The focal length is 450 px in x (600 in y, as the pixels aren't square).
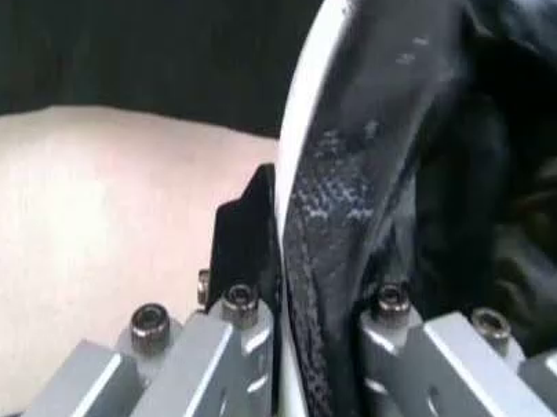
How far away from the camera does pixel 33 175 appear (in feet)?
1.103

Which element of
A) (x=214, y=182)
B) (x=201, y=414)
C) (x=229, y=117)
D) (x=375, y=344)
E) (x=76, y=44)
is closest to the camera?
(x=201, y=414)

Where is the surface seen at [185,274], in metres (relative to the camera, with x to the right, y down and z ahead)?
(-0.102, 0.054, 0.484)

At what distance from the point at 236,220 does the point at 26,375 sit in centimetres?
43.0

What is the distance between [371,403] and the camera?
0.095 m

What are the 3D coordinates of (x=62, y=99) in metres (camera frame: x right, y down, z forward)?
(-0.149, -0.056, 0.298)

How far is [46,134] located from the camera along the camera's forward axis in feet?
1.066

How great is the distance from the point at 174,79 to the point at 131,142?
0.071 m

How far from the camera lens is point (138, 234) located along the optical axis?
0.422 metres

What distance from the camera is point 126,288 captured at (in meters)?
0.450

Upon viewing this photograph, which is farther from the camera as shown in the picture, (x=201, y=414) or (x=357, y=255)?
(x=357, y=255)

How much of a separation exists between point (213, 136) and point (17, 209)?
170 millimetres

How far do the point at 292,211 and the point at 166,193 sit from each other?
1.085ft

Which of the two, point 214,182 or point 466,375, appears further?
point 214,182

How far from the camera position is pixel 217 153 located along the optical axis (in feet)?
1.384

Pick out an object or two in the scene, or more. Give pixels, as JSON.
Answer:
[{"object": "bag film", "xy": [528, 109]}]

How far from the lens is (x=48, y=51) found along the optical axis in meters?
0.269

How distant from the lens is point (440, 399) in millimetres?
77
